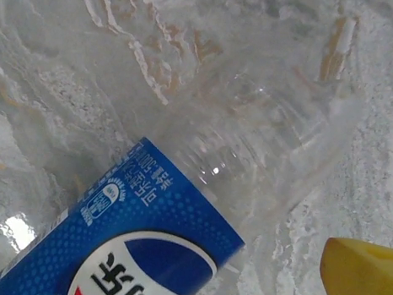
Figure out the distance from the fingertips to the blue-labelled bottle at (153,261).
1 mm
